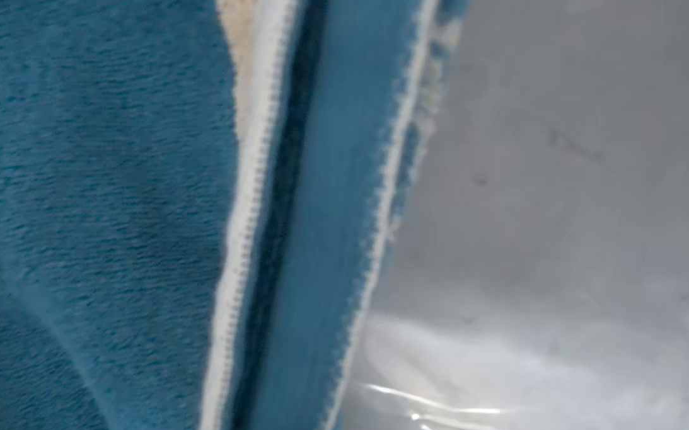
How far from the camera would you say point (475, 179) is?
0.111 m
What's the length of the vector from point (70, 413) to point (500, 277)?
0.121 m
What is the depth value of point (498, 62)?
0.106 m
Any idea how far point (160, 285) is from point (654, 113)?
0.109 m
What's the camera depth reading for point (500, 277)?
0.114 m
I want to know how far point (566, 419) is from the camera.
0.117 m
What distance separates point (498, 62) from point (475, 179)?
0.024 m
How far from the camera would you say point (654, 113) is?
0.103 m
